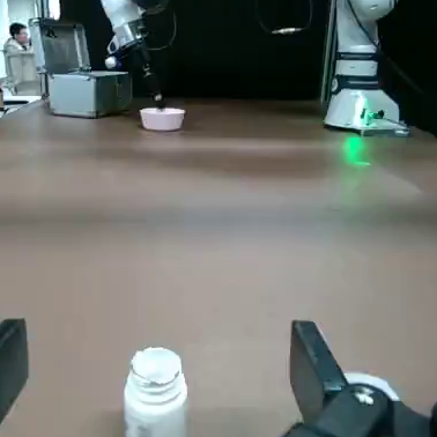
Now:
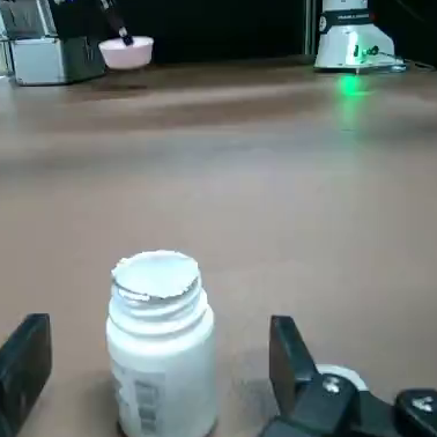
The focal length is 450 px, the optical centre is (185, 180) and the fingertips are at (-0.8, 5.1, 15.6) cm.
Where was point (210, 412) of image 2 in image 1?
out of view
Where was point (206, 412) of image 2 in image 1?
out of view
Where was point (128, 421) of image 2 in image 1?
out of view
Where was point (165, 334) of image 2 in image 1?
[157, 403]
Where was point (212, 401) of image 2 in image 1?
out of view
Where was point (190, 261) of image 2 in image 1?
[176, 358]
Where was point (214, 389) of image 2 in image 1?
[183, 435]
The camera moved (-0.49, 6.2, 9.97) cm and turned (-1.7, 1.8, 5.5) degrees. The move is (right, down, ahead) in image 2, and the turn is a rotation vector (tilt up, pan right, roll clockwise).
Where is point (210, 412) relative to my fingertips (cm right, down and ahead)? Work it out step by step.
Match in image 1: out of view, so can't triangulate
Depth ≈ 13.9 cm
Right of the camera = (x - centre x) × depth / focal length = (210 - 185) × 13.9 / 450 = 0.8 cm
Down from the camera = (y - centre y) × depth / focal length = (412 - 180) × 13.9 / 450 = 7.2 cm
Offset = (right, down, depth) - fingertips = (0.8, 7.2, 13.9) - (-0.8, 5.1, 15.6) = (1.6, 2.1, -1.7) cm
Between the fingers? no
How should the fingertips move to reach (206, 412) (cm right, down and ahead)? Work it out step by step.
Match in image 1: out of view, so can't triangulate
Depth ≈ 13.7 cm
Right of the camera = (x - centre x) × depth / focal length = (206 - 185) × 13.7 / 450 = 0.6 cm
Down from the camera = (y - centre y) × depth / focal length = (412 - 180) × 13.7 / 450 = 7.1 cm
Offset = (right, down, depth) - fingertips = (0.6, 7.1, 13.7) - (-0.8, 5.1, 15.6) = (1.4, 2.0, -1.9) cm
Between the fingers? maybe
